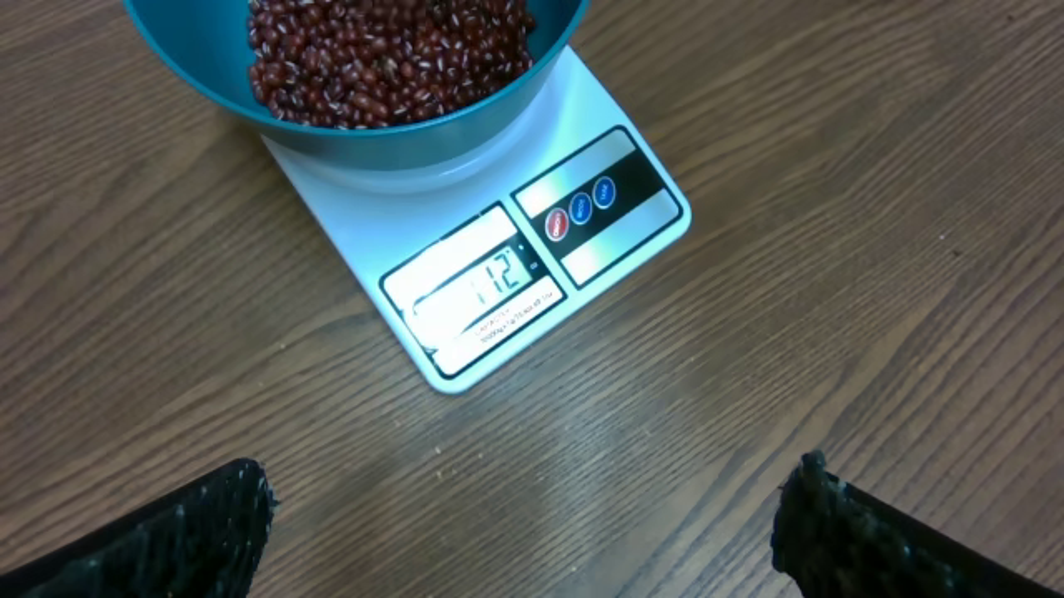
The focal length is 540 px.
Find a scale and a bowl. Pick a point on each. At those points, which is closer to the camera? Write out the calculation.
Scale: at (489, 238), depth ≈ 25.0 cm
Bowl: at (193, 30), depth ≈ 20.3 cm
Depths: 20.3 < 25.0
Closer to the camera: bowl
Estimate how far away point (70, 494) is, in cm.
23.0
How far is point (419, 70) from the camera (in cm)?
22.8
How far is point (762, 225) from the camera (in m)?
0.28
